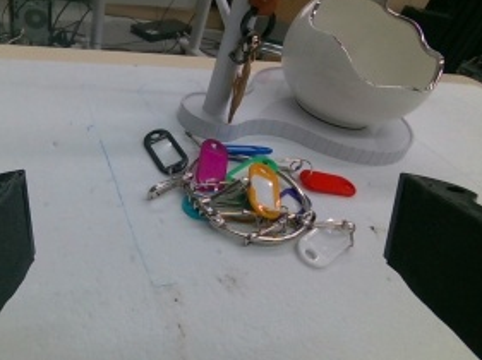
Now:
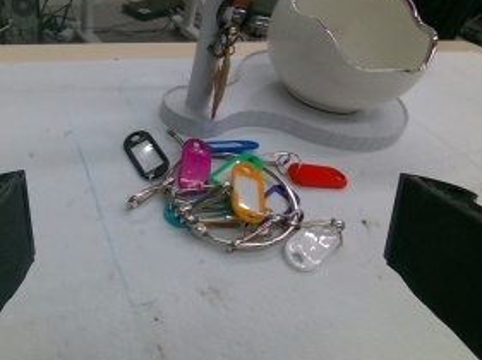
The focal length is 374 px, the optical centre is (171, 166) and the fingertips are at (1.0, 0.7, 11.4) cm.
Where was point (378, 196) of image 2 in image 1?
[384, 205]
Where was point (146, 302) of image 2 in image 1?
[166, 284]
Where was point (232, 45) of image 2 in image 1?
[253, 53]
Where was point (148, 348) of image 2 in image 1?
[169, 326]
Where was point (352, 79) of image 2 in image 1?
[363, 94]
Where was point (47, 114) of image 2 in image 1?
[70, 108]
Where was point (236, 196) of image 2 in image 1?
[253, 193]
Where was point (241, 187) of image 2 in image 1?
[257, 185]
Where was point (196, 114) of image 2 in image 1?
[213, 118]
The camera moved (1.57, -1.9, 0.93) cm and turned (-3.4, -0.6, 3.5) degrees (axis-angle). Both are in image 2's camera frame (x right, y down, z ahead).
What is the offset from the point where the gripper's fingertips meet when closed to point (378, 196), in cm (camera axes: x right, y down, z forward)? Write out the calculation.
Same point in image 1: (384, 205)
Lens distortion: small
Without the rotation = (384, 205) rotated by (3.4, 0.6, -3.5) degrees = (390, 170)
Parallax in y = 170 - 196 = -26 px
Pixels from centre = 170 - 166 = 4 px
Depth = (focal length * move down - pixels from centre * move ahead) / parallax = (374 * (-1.9) - 4 * 0.93) / (-26) = (-710.6 - 3.72) / (-26) = -714.32 / (-26) = 27.5 cm
Right of the camera = (x - centre x) * depth / focal length = (378 - 171) * 27.5 / 374 = 15.2 cm
Down from the camera = (y - centre y) * depth / focal length = (196 - 166) * 27.5 / 374 = 2.2 cm
Offset = (right, down, depth) - fingertips = (15.2, 2.2, 27.5) - (1.0, 0.7, 11.4) = (14.2, 1.5, 16.1) cm
Is that point where the fingertips would close? no
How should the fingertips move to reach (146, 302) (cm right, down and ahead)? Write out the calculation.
Same point in image 1: (166, 284)
Lens distortion: small
Without the rotation = (166, 284) rotated by (3.4, 0.6, -3.5) degrees = (176, 260)
Parallax in y = 260 - 302 = -42 px
Pixels from centre = 260 - 166 = 94 px
Depth = (focal length * move down - pixels from centre * move ahead) / parallax = (374 * (-1.9) - 94 * 0.93) / (-42) = (-710.6 - 87.42) / (-42) = -798.02 / (-42) = 19.0 cm
Right of the camera = (x - centre x) * depth / focal length = (146 - 171) * 19.0 / 374 = -1.3 cm
Down from the camera = (y - centre y) * depth / focal length = (302 - 166) * 19.0 / 374 = 6.9 cm
Offset = (right, down, depth) - fingertips = (-1.3, 6.9, 19.0) - (1.0, 0.7, 11.4) = (-2.3, 6.2, 7.6) cm
Is that point where the fingertips would close? no
